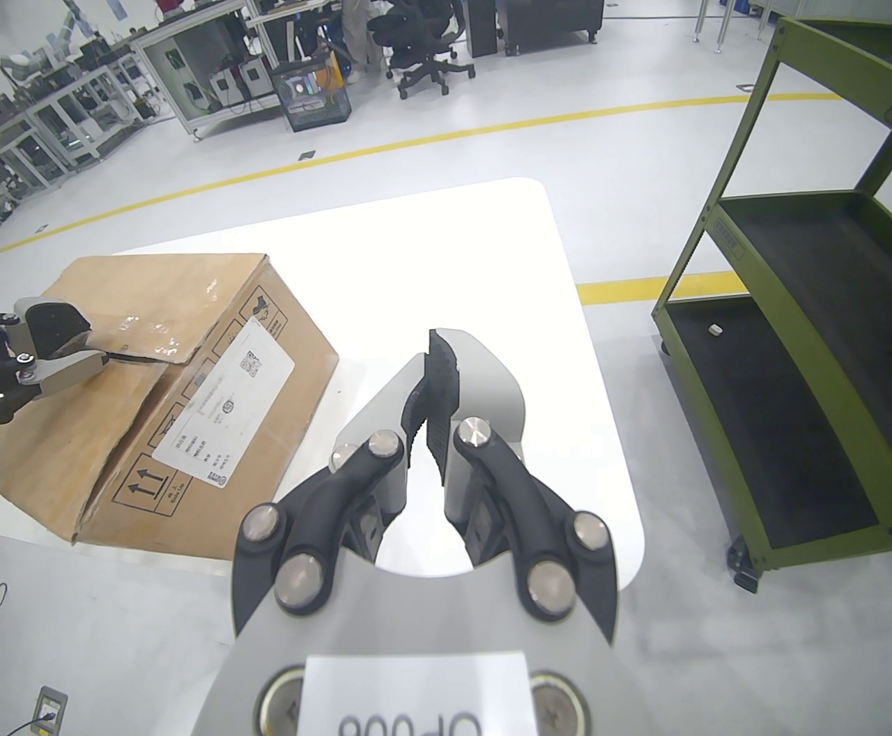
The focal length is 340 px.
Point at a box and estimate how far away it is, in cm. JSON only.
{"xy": [208, 390], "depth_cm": 24.8}
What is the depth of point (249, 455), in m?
0.289
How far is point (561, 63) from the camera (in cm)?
252.3
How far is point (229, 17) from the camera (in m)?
2.610
